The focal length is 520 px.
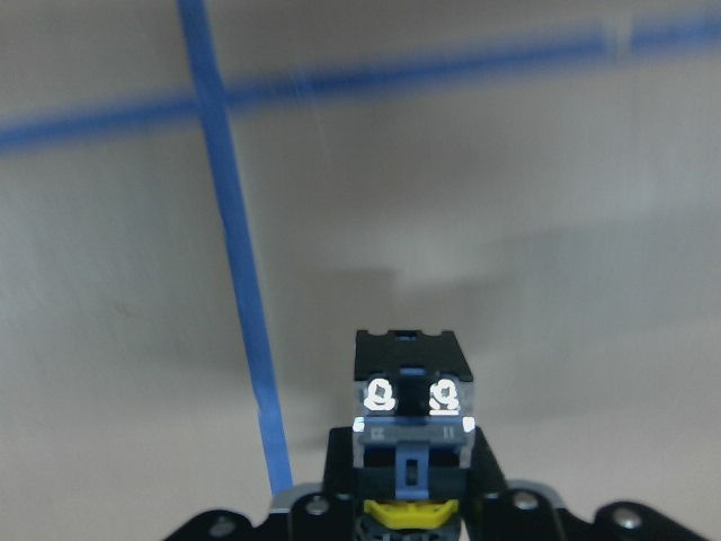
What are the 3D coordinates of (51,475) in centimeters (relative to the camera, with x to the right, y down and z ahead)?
(-13.6, 8.8, 22.7)

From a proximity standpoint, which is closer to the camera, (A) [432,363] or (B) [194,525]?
(B) [194,525]

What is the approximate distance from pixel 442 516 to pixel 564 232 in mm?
130

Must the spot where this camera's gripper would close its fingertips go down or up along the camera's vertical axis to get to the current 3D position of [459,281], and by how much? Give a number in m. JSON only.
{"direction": "up", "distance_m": 0.054}

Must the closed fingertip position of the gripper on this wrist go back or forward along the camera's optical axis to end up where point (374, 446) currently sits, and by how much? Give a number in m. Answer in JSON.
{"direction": "back", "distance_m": 0.031}

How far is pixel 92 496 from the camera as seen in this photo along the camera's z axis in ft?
0.755

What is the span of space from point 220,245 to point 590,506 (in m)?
0.201

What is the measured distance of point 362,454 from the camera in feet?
0.428

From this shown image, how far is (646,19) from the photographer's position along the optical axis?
0.198 meters

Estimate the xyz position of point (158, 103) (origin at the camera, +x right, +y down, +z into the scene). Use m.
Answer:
(-0.078, -0.064, 0.197)

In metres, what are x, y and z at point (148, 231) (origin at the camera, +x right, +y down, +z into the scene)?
(-0.085, -0.016, 0.207)

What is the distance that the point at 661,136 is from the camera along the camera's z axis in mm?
208

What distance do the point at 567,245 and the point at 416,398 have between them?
11.8 centimetres

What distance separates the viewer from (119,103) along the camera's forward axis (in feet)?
0.646

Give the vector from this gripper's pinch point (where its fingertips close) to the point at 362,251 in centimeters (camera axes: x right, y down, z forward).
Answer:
(-1.3, -6.6, 5.2)

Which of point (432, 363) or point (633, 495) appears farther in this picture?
point (633, 495)

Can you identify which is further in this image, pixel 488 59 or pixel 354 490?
pixel 488 59

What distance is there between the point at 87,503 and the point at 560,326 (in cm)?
22.1

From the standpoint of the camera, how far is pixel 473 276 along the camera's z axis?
0.709ft

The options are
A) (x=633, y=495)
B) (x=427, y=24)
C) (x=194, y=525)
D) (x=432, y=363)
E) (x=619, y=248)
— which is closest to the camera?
(x=194, y=525)

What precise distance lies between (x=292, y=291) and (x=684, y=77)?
0.176 meters

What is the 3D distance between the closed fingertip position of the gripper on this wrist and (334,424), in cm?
7.3

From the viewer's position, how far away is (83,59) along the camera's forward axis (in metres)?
0.193

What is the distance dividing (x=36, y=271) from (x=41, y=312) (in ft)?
0.057

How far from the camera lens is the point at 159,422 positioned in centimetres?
22.4

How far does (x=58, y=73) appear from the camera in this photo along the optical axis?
19.4 cm

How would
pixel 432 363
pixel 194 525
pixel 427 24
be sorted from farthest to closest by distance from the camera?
pixel 427 24 → pixel 432 363 → pixel 194 525
